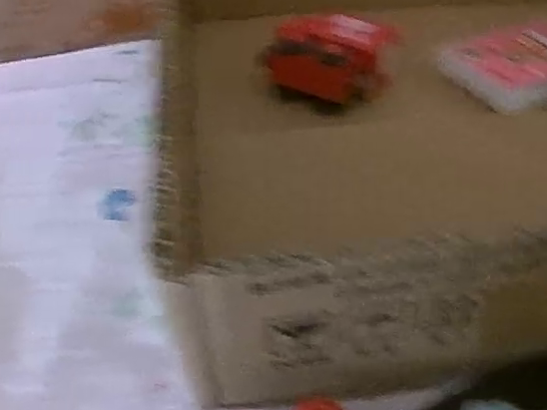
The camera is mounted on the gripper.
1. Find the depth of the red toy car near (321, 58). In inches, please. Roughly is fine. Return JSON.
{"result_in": 13}
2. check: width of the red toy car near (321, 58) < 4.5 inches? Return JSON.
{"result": true}
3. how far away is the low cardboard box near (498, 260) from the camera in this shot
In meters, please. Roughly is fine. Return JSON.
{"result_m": 0.21}
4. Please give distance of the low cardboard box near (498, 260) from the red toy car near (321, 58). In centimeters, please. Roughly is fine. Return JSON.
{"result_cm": 15}
